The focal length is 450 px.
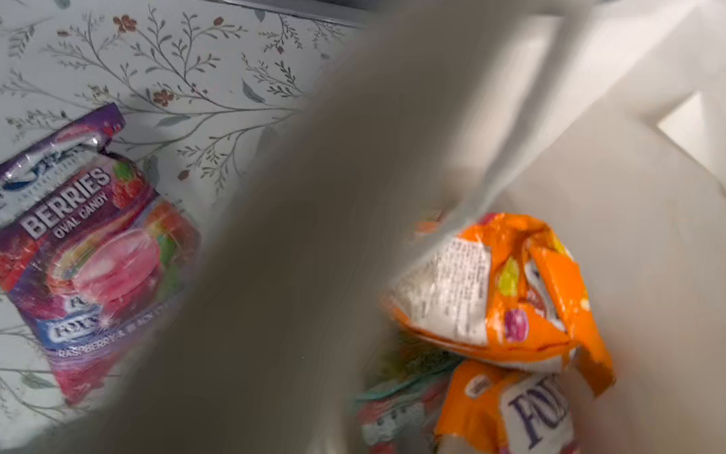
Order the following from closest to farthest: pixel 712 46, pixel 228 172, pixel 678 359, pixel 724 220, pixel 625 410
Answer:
pixel 712 46 < pixel 724 220 < pixel 678 359 < pixel 625 410 < pixel 228 172

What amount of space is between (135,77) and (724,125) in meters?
0.381

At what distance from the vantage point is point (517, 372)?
0.775 feet

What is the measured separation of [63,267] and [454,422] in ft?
0.736

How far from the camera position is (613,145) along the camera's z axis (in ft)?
0.679

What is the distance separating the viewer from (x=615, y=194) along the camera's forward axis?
0.216 m

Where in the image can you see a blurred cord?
(539, 104)

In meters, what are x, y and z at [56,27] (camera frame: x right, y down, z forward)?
(-0.255, -0.155, 0.349)

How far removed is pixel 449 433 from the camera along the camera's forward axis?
0.697 feet

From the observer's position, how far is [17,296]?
0.241 metres

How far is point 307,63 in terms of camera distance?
421mm

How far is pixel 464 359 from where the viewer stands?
0.800ft

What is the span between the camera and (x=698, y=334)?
0.651 ft

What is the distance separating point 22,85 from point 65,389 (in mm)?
218

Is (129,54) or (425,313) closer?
(425,313)

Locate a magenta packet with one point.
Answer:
[90, 253]

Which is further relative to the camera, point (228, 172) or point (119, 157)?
point (228, 172)

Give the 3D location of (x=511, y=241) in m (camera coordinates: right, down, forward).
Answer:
(0.069, 0.005, 0.218)

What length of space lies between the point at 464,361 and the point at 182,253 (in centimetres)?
19.5
